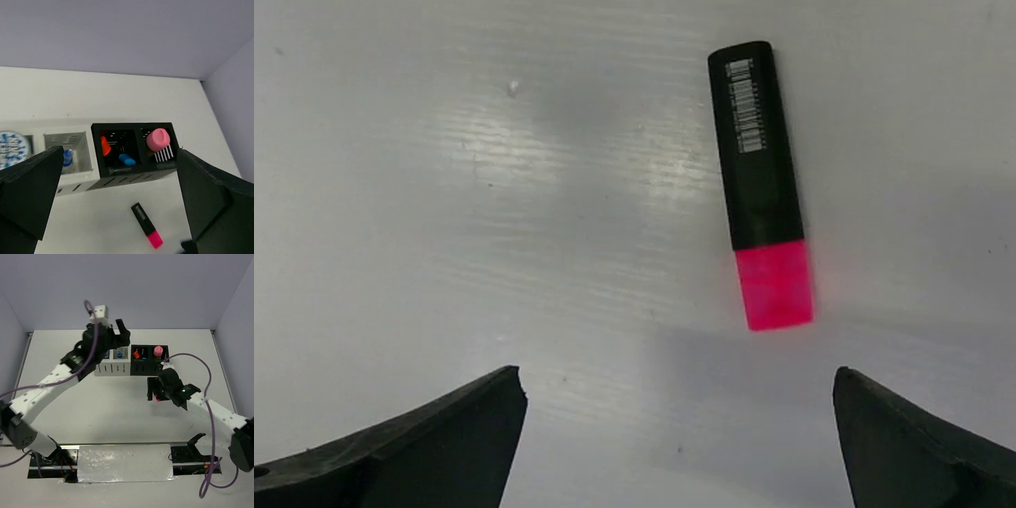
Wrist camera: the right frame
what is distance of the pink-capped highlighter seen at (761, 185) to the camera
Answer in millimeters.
Roughly 196 mm from the viewpoint.

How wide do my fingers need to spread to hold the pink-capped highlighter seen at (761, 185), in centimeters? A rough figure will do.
My estimate is 3 cm.

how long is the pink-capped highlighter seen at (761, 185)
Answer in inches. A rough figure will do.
It's 4 in long.

